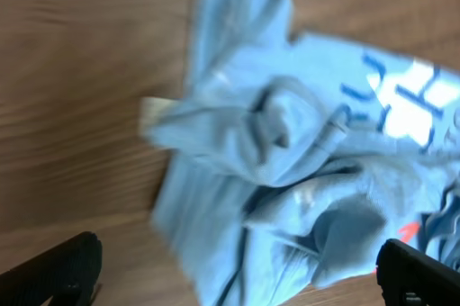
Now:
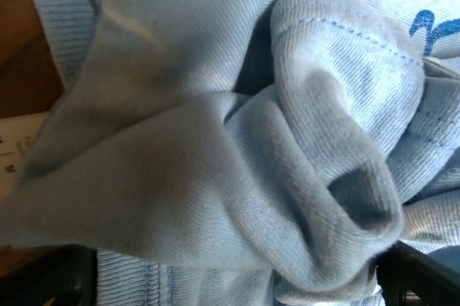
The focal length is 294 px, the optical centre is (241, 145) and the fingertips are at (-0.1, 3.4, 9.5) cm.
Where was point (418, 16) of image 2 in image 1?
[341, 107]
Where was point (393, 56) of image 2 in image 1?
[313, 112]
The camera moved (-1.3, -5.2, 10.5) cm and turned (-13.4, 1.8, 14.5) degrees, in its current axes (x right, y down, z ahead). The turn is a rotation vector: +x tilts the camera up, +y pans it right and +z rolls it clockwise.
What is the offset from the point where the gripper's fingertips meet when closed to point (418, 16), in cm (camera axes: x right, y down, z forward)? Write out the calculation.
Same point in image 1: (341, 107)
Lens distortion: small
Without the rotation = (341, 107) rotated by (13.4, -1.8, -14.5) degrees = (315, 10)
Disparity in x = 315 − 418 = -103 px
Pixels from centre = 315 − 241 = 74 px
Depth = (focal length × move right − pixels from centre × move ahead) ÷ disparity = (294 × (-1.3) − 74 × 10.5) ÷ (-103) = (-382.2 − 777) ÷ (-103) = -1159.2 ÷ (-103) = 11.3 cm
Right of the camera = (x − centre x) × depth ÷ focal length = (418 − 241) × 11.3 ÷ 294 = 6.8 cm
Down from the camera = (y − centre y) × depth ÷ focal length = (16 − 145) × 11.3 ÷ 294 = -5.0 cm
From the fingertips = (right, down, depth) − fingertips = (6.8, -5.0, 11.3) − (-0.1, 3.4, 9.5) = (6.9, -8.4, 1.8) cm
Between the fingers? no
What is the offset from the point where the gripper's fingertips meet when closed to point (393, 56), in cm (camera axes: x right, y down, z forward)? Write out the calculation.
Same point in image 1: (313, 112)
Lens distortion: small
Without the rotation = (313, 112) rotated by (13.4, -1.8, -14.5) degrees = (287, 23)
Disparity in x = 287 − 393 = -106 px
Pixels from centre = 287 − 241 = 46 px
Depth = (focal length × move right − pixels from centre × move ahead) ÷ disparity = (294 × (-1.3) − 46 × 10.5) ÷ (-106) = (-382.2 − 483) ÷ (-106) = -865.2 ÷ (-106) = 8.2 cm
Right of the camera = (x − centre x) × depth ÷ focal length = (393 − 241) × 8.2 ÷ 294 = 4.2 cm
Down from the camera = (y − centre y) × depth ÷ focal length = (56 − 145) × 8.2 ÷ 294 = -2.5 cm
From the fingertips = (right, down, depth) − fingertips = (4.2, -2.5, 8.2) − (-0.1, 3.4, 9.5) = (4.3, -5.9, -1.3) cm
Between the fingers? no
